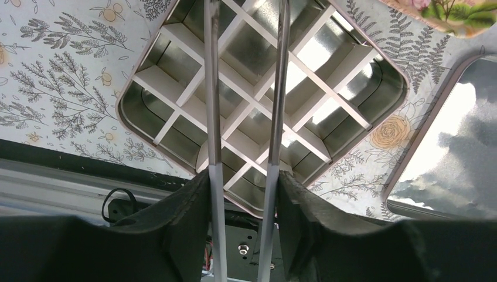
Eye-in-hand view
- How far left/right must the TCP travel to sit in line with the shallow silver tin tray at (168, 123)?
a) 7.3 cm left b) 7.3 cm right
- a
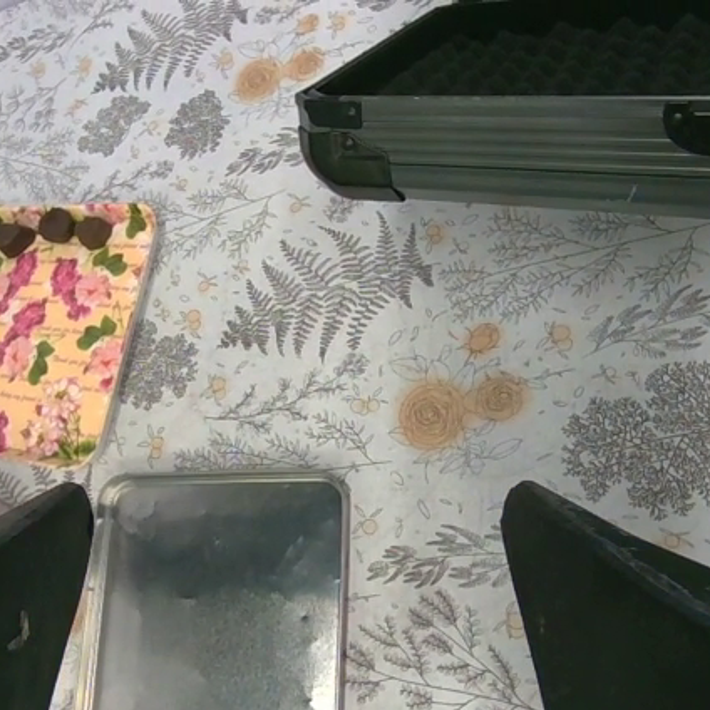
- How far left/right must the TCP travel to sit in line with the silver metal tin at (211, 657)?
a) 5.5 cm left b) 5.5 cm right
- a
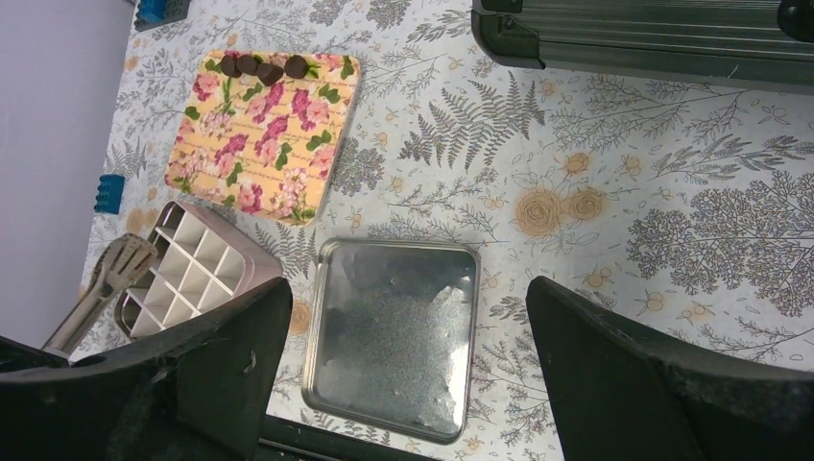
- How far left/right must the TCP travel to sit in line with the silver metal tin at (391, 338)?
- 2.0 cm left.
